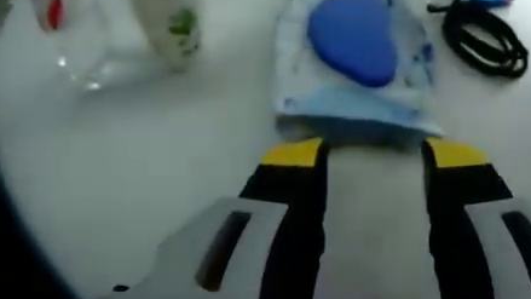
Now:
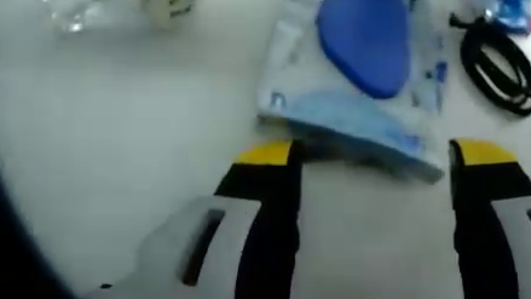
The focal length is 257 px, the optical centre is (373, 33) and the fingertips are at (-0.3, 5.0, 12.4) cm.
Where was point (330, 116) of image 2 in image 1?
[338, 107]
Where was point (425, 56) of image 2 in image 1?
[410, 43]
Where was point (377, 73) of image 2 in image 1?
[370, 66]
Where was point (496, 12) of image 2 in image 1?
out of view
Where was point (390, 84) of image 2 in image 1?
[383, 73]
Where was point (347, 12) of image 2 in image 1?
[334, 21]
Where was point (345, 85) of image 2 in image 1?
[344, 81]
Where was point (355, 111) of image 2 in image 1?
[357, 101]
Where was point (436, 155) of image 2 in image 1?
[435, 123]
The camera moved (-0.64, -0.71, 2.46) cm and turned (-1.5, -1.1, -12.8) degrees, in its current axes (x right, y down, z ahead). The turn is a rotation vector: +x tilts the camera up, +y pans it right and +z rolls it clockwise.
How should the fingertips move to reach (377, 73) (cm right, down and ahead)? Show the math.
Match in image 1: (370, 66)
Lens distortion: small
With the camera's turn undone = (370, 66) rotated by (1.5, 1.1, 12.8) degrees = (368, 58)
Shift in y = 58 - 73 = -15 px
Pixels from centre = 58 - 33 = 25 px
Depth = (focal length × move down - pixels from centre × move ahead) / shift = (257 × (-0.71) - 25 × 2.46) / (-15) = (-182.47 - 61.5) / (-15) = -243.97 / (-15) = 16.3 cm
Right of the camera = (x - centre x) × depth / focal length = (377 - 373) × 16.3 / 257 = 0.3 cm
Down from the camera = (y - centre y) × depth / focal length = (73 - 33) × 16.3 / 257 = 2.5 cm
Offset = (right, down, depth) - fingertips = (0.3, 2.5, 16.3) - (-0.3, 5.0, 12.4) = (0.6, -2.5, 3.9) cm
Is that point where the fingertips would close? no
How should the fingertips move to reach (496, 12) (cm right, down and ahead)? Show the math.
Match in image 1: out of view, so can't triangulate
Depth ≈ 29.2 cm
Right of the camera ≈ 15.3 cm
Down from the camera ≈ -2.5 cm
Offset = (right, down, depth) - fingertips = (15.3, -2.5, 29.2) - (-0.3, 5.0, 12.4) = (15.6, -7.5, 16.8) cm
Is that point where the fingertips would close? no
